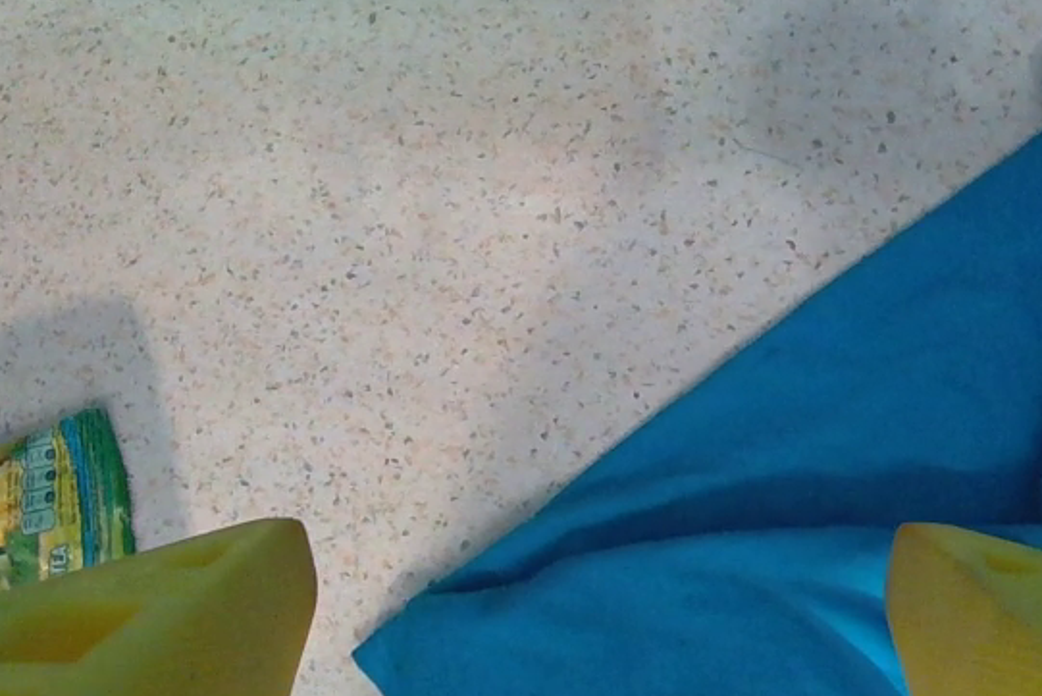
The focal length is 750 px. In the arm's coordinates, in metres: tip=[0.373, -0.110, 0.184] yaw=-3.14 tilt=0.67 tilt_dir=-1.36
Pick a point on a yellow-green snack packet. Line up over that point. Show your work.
Yellow-green snack packet: pixel (47, 492)
Going straight down, the gripper lands at: (679, 477)
Offset right in the picture ≈ -0.245 m
Offset up in the picture ≈ -0.011 m
Picture right, in the arm's axes = (cos(yaw), sin(yaw)) = (cos(-3.14), sin(-3.14)) = (-1.000, -0.002)
Picture up, in the arm's axes = (-sin(yaw), cos(yaw)) = (0.002, -1.000)
Move = offset right * picture right + offset up * picture up = -0.245 * (-1.000, -0.002) + (-0.011) * (0.002, -1.000) = (0.245, 0.011) m
Target = tip + move = (0.373, -0.110) + (0.245, 0.011) = (0.618, -0.099) m
Distance to move = sqrt(0.245^2 + 0.011^2) = 0.245 m
Already lined up (within 0.02 m)? 0.245 >= 0.02, so no
